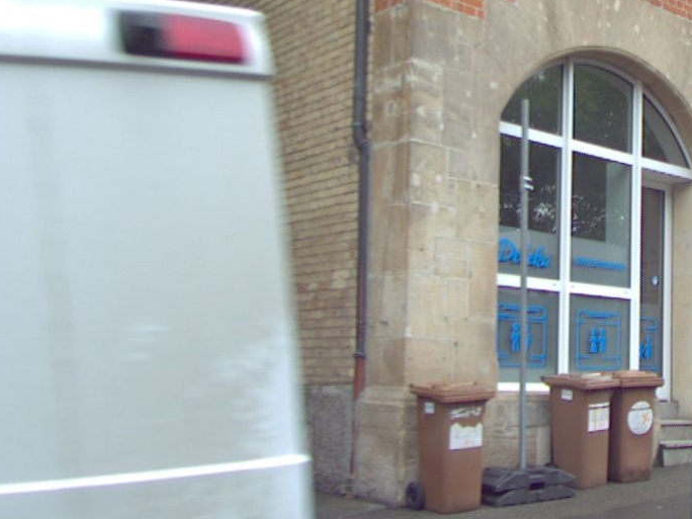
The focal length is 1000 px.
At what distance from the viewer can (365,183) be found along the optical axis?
8.17 m

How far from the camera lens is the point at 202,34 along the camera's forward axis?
69.1 inches

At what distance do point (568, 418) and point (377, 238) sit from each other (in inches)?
83.0

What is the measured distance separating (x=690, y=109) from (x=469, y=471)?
4.75 meters

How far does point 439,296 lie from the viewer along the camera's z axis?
7.79 meters

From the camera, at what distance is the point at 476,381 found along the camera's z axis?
23.5 feet

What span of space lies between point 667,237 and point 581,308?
6.18ft

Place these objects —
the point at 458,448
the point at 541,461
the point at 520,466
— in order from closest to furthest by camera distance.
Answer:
the point at 458,448
the point at 520,466
the point at 541,461

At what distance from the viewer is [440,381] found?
283 inches

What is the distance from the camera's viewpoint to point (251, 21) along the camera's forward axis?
166 centimetres

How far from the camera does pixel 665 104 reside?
9.96m

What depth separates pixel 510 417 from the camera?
26.5ft

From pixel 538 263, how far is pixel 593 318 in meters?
0.82

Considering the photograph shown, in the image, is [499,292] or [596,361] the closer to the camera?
[499,292]

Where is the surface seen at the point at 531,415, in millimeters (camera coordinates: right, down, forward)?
(1551, 1252, 8184)

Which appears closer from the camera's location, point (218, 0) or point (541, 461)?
point (218, 0)

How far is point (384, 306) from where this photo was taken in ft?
25.8

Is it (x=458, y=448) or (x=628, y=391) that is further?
(x=628, y=391)

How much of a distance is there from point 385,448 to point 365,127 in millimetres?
2471

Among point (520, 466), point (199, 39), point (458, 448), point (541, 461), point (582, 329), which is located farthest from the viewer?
point (582, 329)

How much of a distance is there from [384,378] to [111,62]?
639 centimetres

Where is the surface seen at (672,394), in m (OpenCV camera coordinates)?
(3.44, 1.36, 10.18)

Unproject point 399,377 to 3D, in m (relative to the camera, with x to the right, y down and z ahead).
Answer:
(0.42, 0.88, 7.66)
